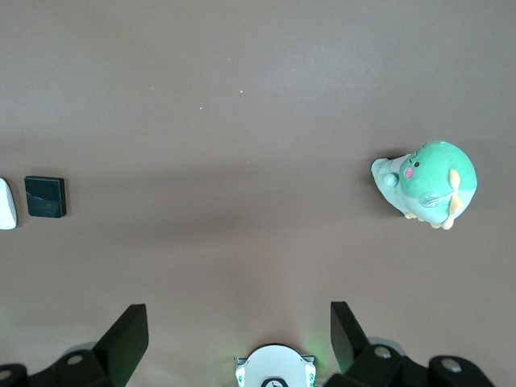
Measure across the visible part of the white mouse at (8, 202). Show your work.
True span ≈ 9.1 cm
Edges: (8, 186), (8, 229)
Apparent span = 229 − 186 = 43 px
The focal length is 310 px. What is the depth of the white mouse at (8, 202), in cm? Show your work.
Distance from the camera = focal length × true span / apparent span = 310 × 9.1 / 43 = 65.6 cm
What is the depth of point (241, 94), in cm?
58.6
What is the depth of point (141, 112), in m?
0.600
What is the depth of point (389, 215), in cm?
63.5
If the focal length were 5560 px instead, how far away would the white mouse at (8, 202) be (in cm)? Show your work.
Distance from the camera = focal length × true span / apparent span = 5560 × 9.1 / 43 = 1176.7 cm
